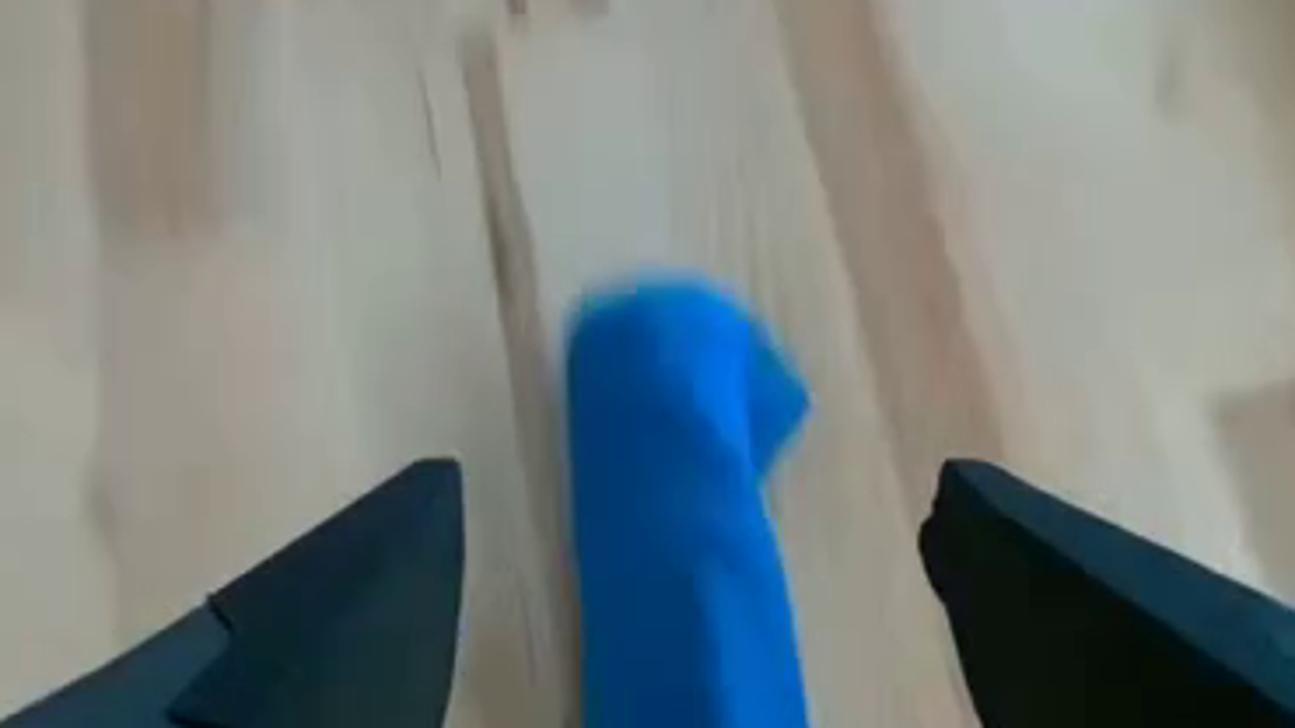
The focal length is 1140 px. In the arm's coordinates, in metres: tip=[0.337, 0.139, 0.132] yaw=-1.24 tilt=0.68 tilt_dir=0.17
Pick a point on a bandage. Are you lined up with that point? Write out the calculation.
Bandage: pixel (687, 558)
Where the gripper would land if it went straight down: (563, 600)
Offset right in the picture ~ 0.021 m
Offset up in the picture ~ 0.006 m
Picture right, in the arm's axes = (cos(yaw), sin(yaw)) = (cos(-1.24), sin(-1.24)) = (0.325, -0.946)
Picture up, in the arm's axes = (-sin(yaw), cos(yaw)) = (0.946, 0.325)
Move = offset right * picture right + offset up * picture up = 0.021 * (0.325, -0.946) + 0.006 * (0.946, 0.325) = (0.013, -0.018) m
Goal = tip + move = (0.337, 0.139) + (0.013, -0.018) = (0.350, 0.121) m
Length of the move = sqrt(0.013**2 + (-0.018)**2) = 0.022 m
Lined up (within 0.02 m)? 0.022 >= 0.02, so no
